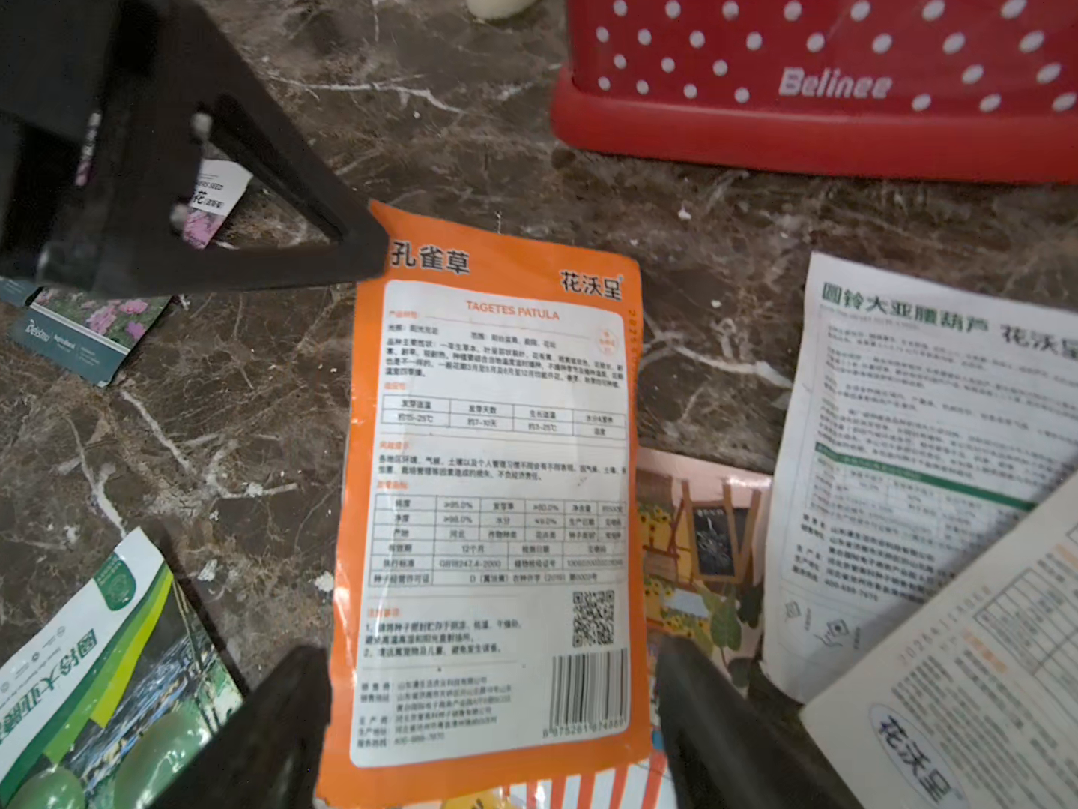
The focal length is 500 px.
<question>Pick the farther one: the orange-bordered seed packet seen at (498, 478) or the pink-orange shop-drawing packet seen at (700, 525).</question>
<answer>The pink-orange shop-drawing packet.</answer>
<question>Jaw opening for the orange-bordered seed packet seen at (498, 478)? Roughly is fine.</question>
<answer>4 inches.</answer>
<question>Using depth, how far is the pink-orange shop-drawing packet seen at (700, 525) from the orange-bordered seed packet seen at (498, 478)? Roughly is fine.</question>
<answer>4 inches.</answer>
